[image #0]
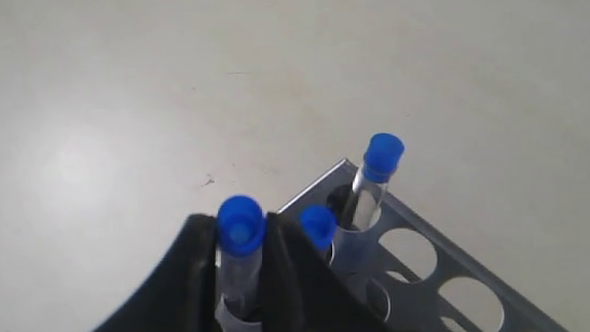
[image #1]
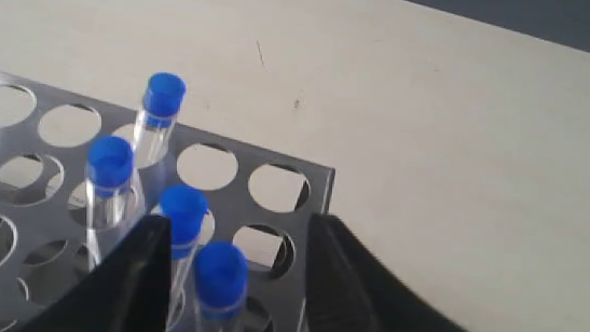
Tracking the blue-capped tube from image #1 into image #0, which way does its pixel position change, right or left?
Right

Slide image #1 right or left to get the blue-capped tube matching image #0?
Right

